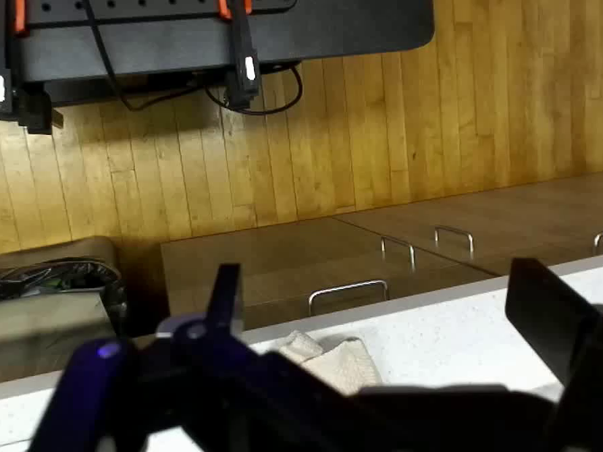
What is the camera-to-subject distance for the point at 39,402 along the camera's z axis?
414 millimetres

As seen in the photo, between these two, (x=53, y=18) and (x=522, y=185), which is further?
(x=522, y=185)

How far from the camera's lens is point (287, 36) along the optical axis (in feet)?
1.571

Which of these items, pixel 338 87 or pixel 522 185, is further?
pixel 522 185

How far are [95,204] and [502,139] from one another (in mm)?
1214

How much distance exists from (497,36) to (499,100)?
18.6cm

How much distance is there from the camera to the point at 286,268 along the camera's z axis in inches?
32.88

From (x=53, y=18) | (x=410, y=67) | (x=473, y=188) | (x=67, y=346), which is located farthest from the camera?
(x=473, y=188)

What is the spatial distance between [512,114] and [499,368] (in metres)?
1.204

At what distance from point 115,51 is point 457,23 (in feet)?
4.155

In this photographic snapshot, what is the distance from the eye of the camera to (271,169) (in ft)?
4.489

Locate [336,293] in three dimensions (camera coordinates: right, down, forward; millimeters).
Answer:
(45, 87, 635)

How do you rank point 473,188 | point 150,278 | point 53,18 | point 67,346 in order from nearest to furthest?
1. point 53,18
2. point 67,346
3. point 150,278
4. point 473,188

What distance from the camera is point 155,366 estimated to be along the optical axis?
109 millimetres

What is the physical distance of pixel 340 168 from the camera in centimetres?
142.2

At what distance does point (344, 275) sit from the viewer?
752 mm

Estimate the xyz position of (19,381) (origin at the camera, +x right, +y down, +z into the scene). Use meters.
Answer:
(-0.254, 0.140, 0.435)

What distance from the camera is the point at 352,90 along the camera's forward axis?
139.7 centimetres

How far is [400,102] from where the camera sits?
4.728ft

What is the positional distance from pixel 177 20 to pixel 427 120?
1138 mm

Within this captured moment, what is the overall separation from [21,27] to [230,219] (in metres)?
0.961

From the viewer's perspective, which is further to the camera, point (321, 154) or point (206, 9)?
point (321, 154)

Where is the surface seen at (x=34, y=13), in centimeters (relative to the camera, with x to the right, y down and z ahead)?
(-23.0, -18.4, 41.6)
